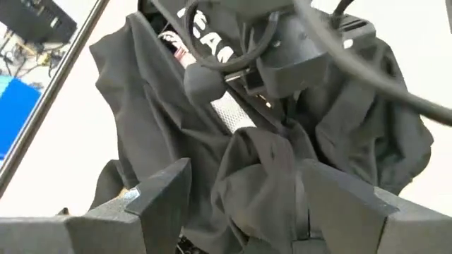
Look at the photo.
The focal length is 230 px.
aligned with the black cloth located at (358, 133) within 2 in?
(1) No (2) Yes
1
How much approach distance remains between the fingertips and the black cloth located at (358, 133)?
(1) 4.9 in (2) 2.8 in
1
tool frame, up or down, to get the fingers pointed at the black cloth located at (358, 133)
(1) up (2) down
2
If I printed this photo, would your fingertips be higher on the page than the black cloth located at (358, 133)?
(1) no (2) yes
1
